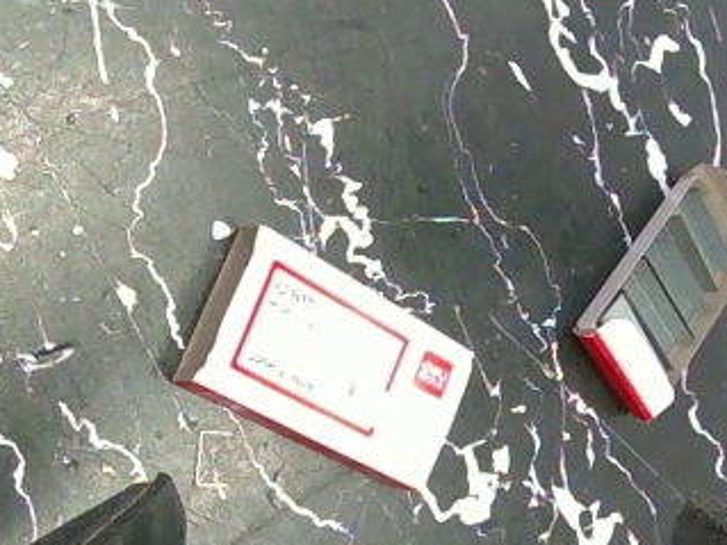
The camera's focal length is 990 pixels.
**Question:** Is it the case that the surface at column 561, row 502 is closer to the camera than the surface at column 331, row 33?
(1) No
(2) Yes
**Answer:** (1) No

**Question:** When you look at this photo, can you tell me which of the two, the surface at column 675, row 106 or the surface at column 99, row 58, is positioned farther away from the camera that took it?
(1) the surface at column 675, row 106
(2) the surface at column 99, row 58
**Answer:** (1) the surface at column 675, row 106

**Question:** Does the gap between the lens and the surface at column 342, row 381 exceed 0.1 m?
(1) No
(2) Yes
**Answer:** (2) Yes

